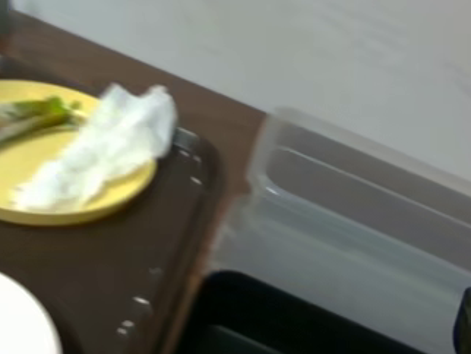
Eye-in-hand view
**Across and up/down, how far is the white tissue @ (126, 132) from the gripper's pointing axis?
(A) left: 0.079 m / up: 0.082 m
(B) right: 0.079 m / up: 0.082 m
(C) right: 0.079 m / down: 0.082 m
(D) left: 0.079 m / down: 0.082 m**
D

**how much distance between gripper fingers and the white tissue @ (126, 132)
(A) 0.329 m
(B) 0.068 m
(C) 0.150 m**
A

